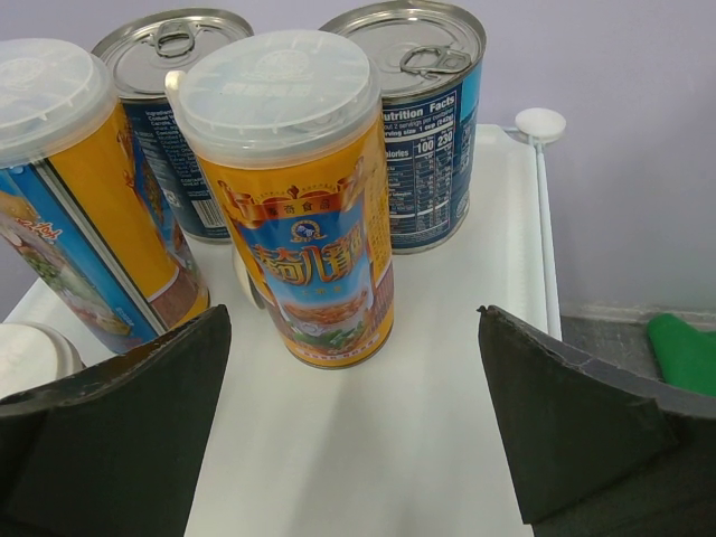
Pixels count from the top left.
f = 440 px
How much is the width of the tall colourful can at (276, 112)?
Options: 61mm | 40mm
61mm
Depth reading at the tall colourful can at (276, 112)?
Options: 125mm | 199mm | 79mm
125mm
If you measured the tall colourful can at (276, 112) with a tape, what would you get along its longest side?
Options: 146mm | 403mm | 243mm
146mm
